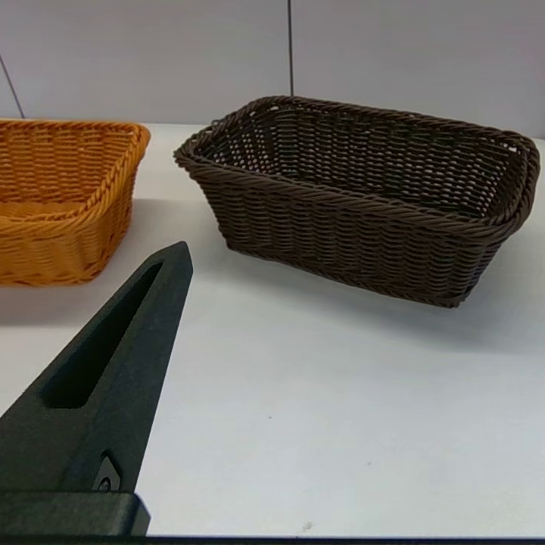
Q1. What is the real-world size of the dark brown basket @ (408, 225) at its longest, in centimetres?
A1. 26.5 cm

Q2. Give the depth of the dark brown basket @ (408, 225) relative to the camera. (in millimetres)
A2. 333 mm

